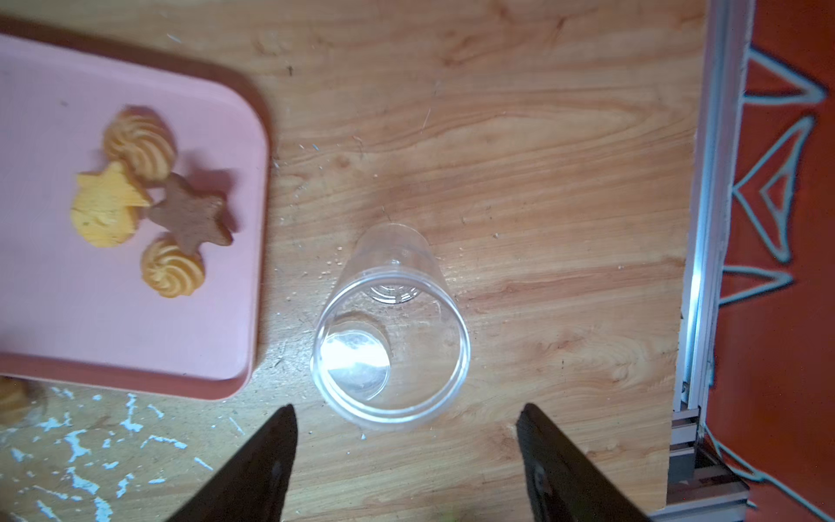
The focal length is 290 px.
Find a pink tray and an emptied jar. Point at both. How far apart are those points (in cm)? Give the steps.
Pink tray: pixel (90, 338), depth ≈ 22.9 cm
Emptied jar: pixel (392, 325), depth ≈ 23.8 cm
Difference in the image plane ≈ 23.7 cm
Depth difference = 23.8 - 22.9 = 0.9 cm
Total distance = √(difference in the image plane² + depth difference²) = √(23.7² + 0.9²) = 23.7 cm
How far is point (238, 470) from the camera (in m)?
0.07
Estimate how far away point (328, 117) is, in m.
0.20
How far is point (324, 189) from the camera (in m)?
0.21
